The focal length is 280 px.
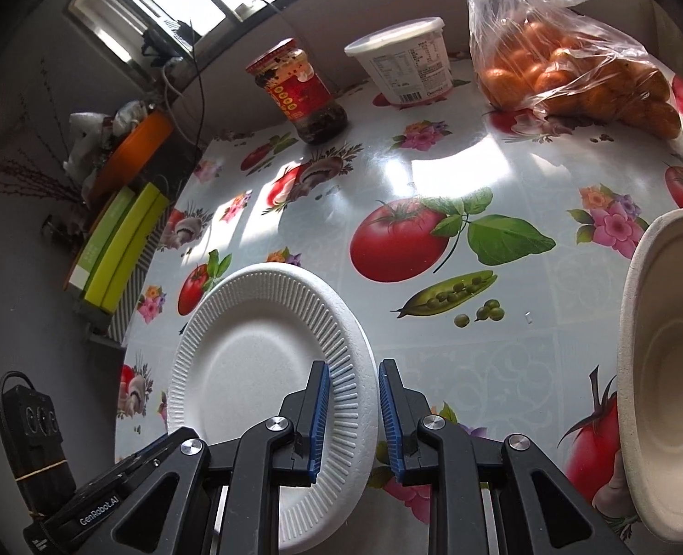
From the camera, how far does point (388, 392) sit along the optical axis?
0.094m

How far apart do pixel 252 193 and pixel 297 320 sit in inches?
10.09

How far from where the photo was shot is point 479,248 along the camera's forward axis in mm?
147

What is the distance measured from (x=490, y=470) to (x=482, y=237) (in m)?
0.126

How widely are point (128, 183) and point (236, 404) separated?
58.2 cm

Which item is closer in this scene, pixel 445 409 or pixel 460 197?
pixel 445 409

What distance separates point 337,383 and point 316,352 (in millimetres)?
24

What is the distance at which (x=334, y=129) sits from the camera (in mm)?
309

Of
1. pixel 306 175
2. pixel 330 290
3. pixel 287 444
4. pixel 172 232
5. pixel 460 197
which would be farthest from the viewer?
pixel 172 232

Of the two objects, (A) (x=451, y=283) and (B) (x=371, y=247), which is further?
(B) (x=371, y=247)

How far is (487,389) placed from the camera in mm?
109

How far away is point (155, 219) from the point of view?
1.621 feet

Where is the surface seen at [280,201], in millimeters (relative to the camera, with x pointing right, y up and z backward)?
(-65, 81, -289)

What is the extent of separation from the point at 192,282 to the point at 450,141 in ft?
1.037

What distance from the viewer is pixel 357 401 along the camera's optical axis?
105 mm

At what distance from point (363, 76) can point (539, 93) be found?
0.341 metres

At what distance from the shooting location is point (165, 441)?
140 millimetres

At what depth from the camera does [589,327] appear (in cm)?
9.4

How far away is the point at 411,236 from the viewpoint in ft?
0.580

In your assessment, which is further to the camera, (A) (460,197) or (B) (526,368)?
(A) (460,197)

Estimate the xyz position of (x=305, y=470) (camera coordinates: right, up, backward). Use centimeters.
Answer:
(-1.0, -5.2, -6.3)

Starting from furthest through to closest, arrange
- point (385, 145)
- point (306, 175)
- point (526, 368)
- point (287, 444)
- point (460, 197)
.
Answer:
point (306, 175) → point (385, 145) → point (460, 197) → point (526, 368) → point (287, 444)

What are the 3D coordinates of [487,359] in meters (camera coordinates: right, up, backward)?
(0.069, -0.038, -0.116)
